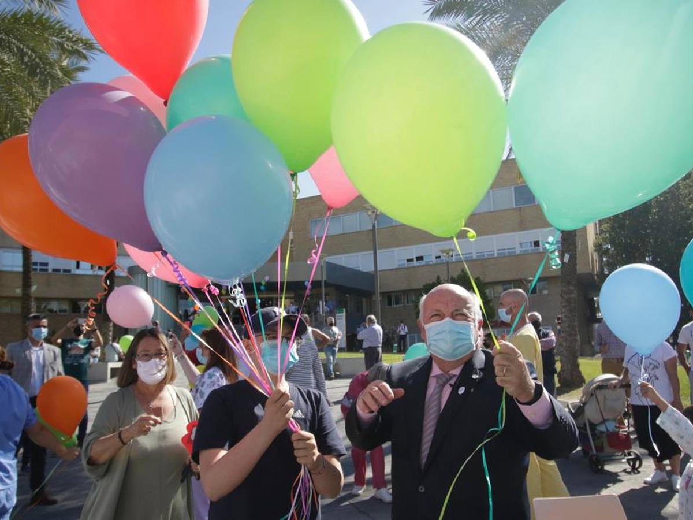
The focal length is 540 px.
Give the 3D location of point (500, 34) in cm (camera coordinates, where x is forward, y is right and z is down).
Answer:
(1063, 303, -443)

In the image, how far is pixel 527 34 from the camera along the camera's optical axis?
10.3 meters

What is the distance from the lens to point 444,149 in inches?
87.3

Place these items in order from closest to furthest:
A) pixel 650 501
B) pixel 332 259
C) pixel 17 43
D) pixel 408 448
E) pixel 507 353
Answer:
1. pixel 507 353
2. pixel 408 448
3. pixel 650 501
4. pixel 17 43
5. pixel 332 259

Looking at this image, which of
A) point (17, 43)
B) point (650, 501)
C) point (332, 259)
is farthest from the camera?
point (332, 259)

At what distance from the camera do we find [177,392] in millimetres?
3461

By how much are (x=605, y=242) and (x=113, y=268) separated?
32.7 meters

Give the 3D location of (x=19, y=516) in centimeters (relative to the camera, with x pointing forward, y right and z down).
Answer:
(531, -328, 258)

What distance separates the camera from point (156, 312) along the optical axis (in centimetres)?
1980

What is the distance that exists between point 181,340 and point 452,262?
1167 inches

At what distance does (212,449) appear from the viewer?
2.34 meters

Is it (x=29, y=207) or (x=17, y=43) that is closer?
(x=29, y=207)

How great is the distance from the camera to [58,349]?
7.18m

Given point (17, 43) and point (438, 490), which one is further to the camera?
point (17, 43)

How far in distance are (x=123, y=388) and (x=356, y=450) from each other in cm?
342

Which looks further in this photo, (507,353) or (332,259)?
(332,259)

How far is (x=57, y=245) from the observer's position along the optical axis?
3347 millimetres

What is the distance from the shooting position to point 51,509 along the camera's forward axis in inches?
218

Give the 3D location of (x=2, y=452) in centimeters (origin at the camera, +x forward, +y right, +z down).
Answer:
(313, -204, 114)

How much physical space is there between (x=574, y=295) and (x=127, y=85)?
11.0 meters

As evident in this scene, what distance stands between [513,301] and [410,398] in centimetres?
190

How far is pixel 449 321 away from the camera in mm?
2348

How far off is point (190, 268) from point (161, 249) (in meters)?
0.59
